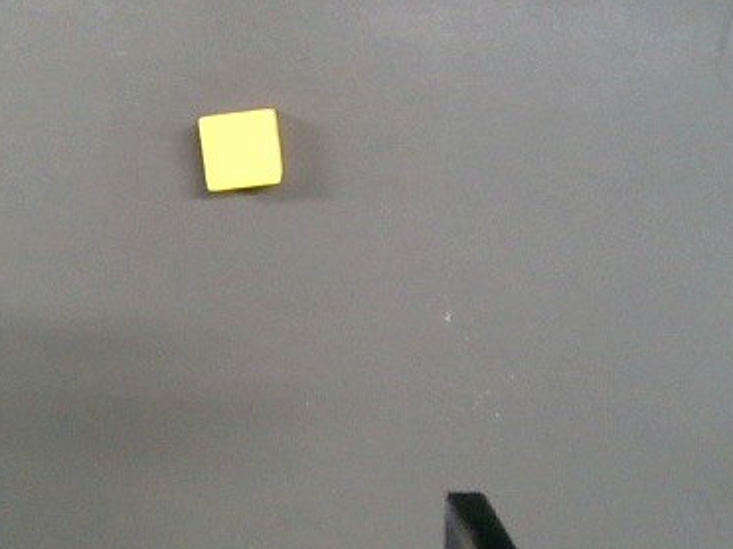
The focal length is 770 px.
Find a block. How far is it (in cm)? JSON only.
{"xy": [240, 143], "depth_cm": 51.0}
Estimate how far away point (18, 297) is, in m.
0.592
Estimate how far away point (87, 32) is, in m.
0.555
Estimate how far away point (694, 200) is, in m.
0.550
